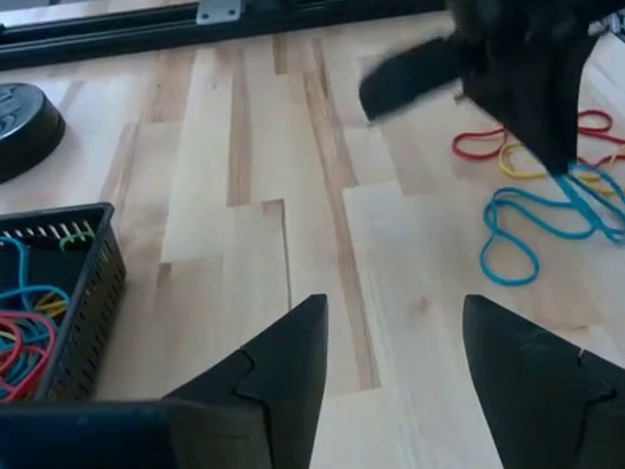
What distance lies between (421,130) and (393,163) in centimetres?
4.9

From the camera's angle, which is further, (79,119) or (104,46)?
(104,46)

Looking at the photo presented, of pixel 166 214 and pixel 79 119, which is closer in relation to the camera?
pixel 166 214

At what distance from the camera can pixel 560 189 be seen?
29.6 cm

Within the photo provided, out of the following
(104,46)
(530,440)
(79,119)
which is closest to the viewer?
(530,440)

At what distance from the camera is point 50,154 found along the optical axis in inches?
15.99

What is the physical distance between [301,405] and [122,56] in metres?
0.540

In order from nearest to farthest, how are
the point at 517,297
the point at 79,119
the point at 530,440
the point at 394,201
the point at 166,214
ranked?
the point at 530,440 → the point at 517,297 → the point at 394,201 → the point at 166,214 → the point at 79,119

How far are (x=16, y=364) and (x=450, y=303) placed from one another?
224 mm

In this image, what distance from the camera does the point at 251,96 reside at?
426 millimetres

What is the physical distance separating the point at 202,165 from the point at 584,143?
1.017 feet

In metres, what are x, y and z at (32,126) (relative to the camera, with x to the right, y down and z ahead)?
(-0.237, -0.092, 0.394)

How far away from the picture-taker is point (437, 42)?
203 millimetres

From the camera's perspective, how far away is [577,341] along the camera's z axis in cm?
22.3

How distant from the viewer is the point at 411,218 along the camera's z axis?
0.298 m

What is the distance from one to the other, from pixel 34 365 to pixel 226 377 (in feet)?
0.643

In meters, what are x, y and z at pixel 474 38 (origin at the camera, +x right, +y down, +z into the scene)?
(0.085, -0.103, 0.218)

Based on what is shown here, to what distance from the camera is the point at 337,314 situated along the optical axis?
0.844 feet

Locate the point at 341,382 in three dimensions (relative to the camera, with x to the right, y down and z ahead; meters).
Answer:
(0.016, 0.079, 0.230)

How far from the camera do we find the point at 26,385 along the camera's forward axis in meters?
0.209

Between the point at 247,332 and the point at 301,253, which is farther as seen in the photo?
the point at 301,253

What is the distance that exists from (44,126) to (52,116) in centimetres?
1.6

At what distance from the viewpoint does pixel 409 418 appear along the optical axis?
21.2 centimetres
